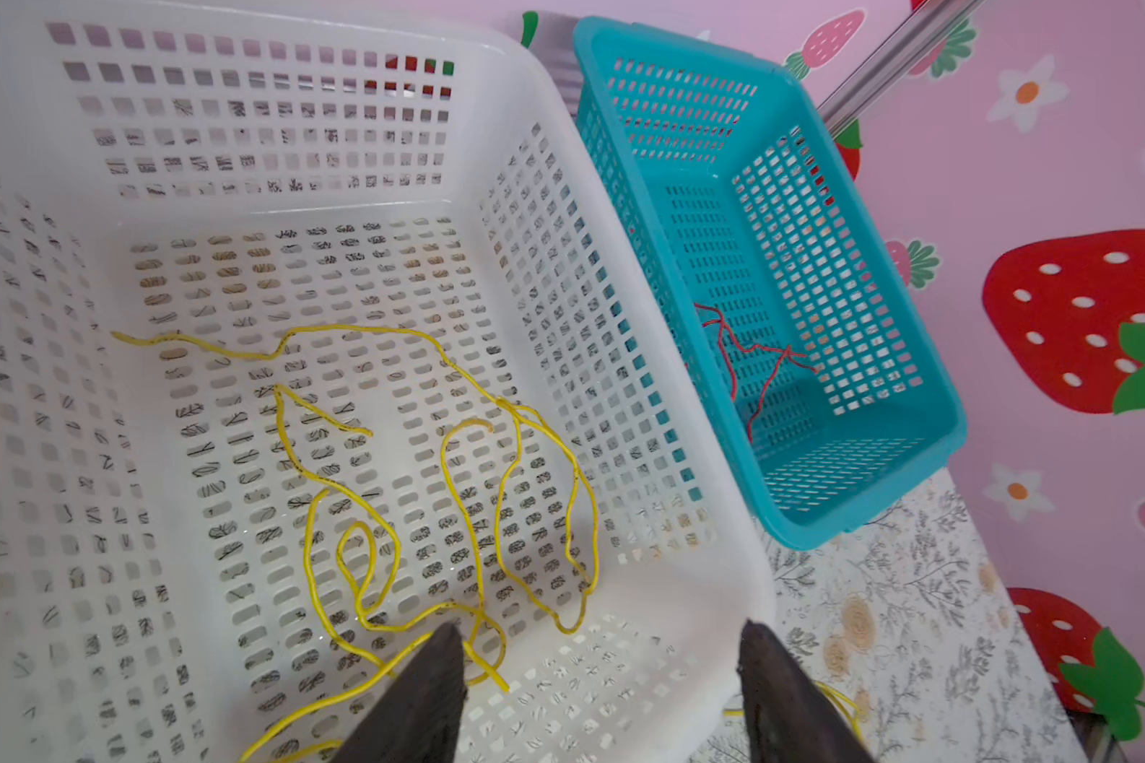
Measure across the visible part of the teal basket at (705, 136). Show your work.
True span: about 35.4 cm
Edge pixels: (650, 27), (882, 510)
Apparent span = sqrt((882 - 650)^2 + (510 - 27)^2) = 536 px
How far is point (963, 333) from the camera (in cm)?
57.2
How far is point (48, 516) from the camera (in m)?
0.158
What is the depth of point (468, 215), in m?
0.341
